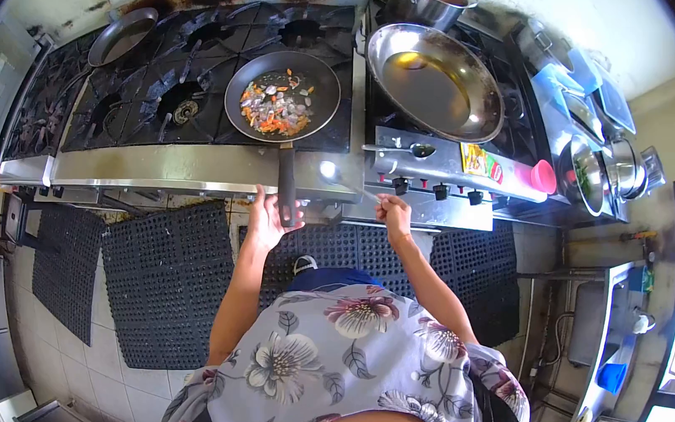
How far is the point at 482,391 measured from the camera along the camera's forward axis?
0.156 meters

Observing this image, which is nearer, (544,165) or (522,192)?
(544,165)

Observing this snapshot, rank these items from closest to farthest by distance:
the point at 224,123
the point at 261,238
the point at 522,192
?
the point at 261,238, the point at 224,123, the point at 522,192

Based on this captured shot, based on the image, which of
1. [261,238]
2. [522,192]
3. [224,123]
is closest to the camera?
[261,238]

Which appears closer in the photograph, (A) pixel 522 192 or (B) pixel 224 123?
(B) pixel 224 123

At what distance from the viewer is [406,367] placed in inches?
7.04

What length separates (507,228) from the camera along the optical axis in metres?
1.598

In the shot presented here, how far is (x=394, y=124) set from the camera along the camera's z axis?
61.2 cm

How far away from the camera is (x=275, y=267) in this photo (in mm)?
1289

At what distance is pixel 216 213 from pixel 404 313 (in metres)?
1.272

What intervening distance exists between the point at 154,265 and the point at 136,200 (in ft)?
1.385

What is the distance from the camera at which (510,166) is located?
64.4 cm

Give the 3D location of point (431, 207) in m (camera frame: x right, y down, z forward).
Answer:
(0.349, -0.015, 0.916)

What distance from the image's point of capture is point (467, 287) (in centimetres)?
144.3

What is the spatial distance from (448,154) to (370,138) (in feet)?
0.670

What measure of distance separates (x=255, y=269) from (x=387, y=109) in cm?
47.8

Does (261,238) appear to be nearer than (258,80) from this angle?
Yes

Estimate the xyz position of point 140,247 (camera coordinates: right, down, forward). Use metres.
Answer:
(-1.144, 0.197, 1.167)

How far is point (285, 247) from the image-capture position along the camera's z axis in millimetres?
1317

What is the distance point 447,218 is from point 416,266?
1.878 feet

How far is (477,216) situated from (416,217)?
11.94 inches

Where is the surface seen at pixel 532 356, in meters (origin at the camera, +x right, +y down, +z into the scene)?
(1.526, 1.090, 1.323)

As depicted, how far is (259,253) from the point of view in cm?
41.3
